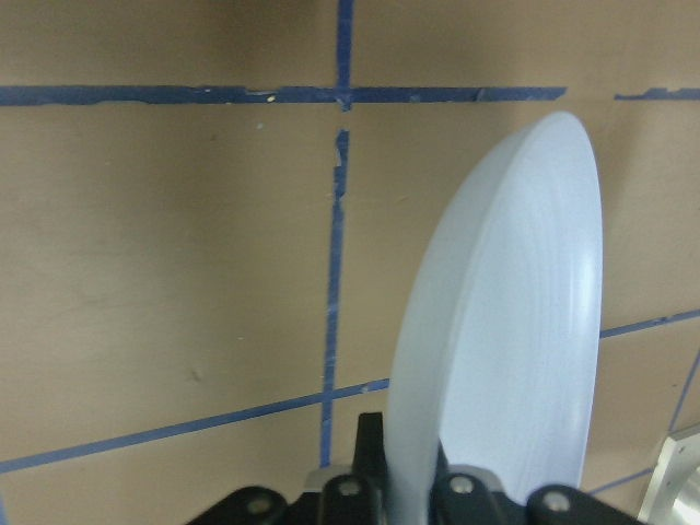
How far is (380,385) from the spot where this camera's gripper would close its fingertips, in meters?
0.28

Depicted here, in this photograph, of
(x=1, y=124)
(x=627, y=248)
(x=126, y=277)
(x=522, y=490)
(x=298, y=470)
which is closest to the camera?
(x=522, y=490)

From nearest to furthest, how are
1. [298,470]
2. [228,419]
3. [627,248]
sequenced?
[228,419] < [298,470] < [627,248]

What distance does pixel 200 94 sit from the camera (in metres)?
0.30

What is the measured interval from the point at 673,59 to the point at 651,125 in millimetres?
53

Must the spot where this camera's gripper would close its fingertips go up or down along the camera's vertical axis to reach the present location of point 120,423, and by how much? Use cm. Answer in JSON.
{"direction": "down", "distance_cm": 5.7}

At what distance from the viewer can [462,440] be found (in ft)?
0.70

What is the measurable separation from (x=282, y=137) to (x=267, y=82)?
0.03 meters

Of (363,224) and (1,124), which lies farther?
(363,224)

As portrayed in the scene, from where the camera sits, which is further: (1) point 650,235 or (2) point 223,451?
(1) point 650,235

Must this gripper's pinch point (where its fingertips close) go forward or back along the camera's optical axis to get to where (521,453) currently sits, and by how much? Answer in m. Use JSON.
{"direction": "forward", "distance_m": 0.073}

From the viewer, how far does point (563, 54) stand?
0.38 metres

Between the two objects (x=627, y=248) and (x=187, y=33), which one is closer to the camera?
(x=187, y=33)

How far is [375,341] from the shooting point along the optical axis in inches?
16.58

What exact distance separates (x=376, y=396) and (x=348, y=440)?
4.9cm

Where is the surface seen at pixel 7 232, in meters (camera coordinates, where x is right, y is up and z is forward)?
(-0.197, 0.018, 0.289)

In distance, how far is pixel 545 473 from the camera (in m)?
0.24

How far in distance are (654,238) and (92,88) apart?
1.637ft

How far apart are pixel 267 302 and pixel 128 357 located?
0.328 ft

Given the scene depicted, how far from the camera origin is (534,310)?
0.732 feet

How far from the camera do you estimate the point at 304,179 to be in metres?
0.34

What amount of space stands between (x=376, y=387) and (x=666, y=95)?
1.154 ft

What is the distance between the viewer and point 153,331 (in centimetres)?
34.5

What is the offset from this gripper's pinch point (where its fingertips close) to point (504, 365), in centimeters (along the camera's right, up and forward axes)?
(5.4, 1.3, 6.2)

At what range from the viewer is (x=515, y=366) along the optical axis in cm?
22.6

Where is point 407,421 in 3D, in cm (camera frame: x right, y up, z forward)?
(1.3, -3.8, 12.2)

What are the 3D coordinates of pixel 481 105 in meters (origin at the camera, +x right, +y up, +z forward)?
(0.094, 0.116, 0.371)
